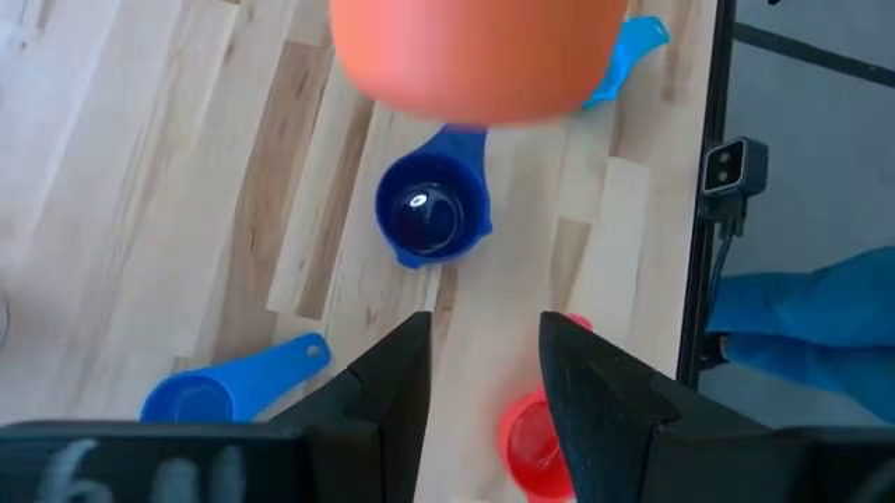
- the small blue cup at (645, 34) fingertip range: 40 cm
- fingertips to the red cup at (529, 449) along approach axis: 19 cm
- left or right the red cup at (529, 449): right
